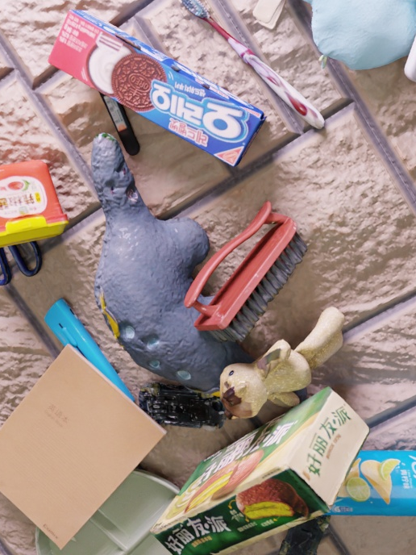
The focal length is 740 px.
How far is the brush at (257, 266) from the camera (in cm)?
72.9
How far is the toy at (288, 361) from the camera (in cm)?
74.4
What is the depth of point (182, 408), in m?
0.810
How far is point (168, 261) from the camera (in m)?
0.719
